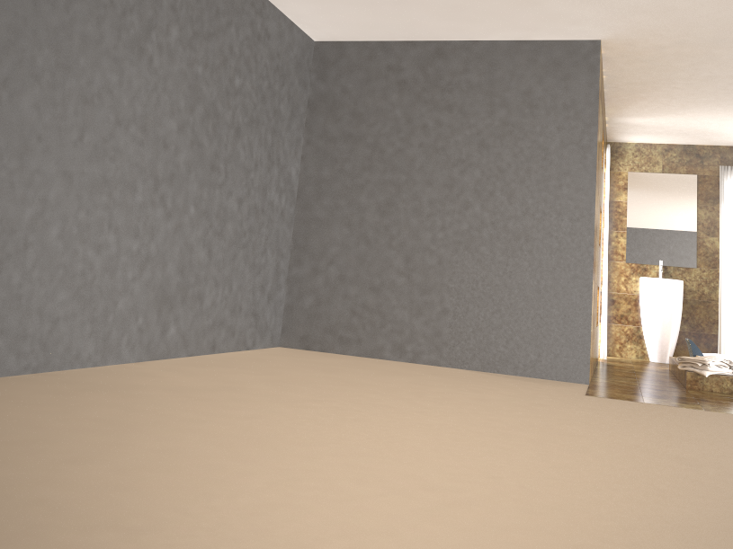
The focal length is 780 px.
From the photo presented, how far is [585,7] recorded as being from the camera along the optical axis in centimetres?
499

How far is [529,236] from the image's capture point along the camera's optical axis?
5730 mm

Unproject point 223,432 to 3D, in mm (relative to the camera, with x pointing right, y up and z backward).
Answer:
(-477, -514, -2765)

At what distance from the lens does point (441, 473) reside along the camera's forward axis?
2467 mm

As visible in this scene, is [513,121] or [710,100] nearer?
[513,121]

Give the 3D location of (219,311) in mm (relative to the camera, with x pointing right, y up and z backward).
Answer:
(-968, -228, -5278)

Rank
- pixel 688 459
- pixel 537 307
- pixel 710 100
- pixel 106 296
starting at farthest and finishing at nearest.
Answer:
pixel 710 100 > pixel 537 307 > pixel 106 296 > pixel 688 459

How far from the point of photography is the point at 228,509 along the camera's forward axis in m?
1.90

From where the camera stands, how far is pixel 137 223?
4275 millimetres

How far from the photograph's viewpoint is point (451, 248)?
19.4ft

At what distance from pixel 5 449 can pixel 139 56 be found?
2.46 metres

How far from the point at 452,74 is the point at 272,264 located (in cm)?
203

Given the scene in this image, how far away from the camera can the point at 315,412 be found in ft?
11.0

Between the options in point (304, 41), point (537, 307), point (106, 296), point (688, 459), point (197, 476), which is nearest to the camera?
point (197, 476)

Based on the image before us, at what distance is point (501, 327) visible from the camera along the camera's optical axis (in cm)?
577

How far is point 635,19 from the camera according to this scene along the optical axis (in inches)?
202

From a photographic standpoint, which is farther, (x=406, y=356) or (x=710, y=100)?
(x=710, y=100)

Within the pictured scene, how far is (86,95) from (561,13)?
3216 mm

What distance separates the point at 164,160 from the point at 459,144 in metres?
2.41

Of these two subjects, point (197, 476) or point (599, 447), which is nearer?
point (197, 476)

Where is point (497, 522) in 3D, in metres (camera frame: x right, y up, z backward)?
(0.31, -0.58, -2.00)

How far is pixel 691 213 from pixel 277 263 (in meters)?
5.31

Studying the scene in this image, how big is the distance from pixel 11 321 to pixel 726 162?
796cm
